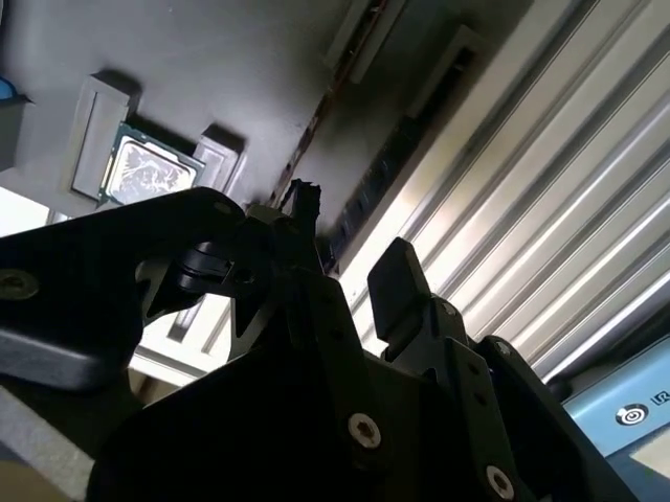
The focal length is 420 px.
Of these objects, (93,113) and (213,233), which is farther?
(93,113)

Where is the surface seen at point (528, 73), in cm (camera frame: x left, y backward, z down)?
(-8.4, -17.8, -7.6)

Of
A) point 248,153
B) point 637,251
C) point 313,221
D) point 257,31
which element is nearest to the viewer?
point 313,221

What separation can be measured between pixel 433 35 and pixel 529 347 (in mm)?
190

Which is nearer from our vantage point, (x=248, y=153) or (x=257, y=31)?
(x=257, y=31)

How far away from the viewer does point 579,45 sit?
173 millimetres

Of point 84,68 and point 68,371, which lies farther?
point 84,68

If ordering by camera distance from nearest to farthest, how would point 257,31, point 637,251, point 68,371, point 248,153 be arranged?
point 68,371
point 257,31
point 248,153
point 637,251

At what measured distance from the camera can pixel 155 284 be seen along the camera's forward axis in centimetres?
8.6

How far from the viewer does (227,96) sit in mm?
173

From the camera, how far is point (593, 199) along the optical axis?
0.206 meters

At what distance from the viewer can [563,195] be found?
20.5cm

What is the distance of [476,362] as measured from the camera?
0.308 feet

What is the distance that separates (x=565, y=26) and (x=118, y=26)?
18.0 cm

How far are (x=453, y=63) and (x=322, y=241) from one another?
3.87 inches

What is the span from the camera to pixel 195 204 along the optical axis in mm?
102

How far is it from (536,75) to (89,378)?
7.69 inches

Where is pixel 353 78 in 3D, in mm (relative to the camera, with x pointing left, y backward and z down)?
(-7, -153, -64)

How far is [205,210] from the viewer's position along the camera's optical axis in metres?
0.102

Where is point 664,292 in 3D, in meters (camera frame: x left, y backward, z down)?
(-0.189, -0.235, 0.024)

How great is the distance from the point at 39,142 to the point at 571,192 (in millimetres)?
250

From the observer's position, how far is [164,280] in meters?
0.092

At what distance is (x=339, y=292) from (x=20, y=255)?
6.0 centimetres
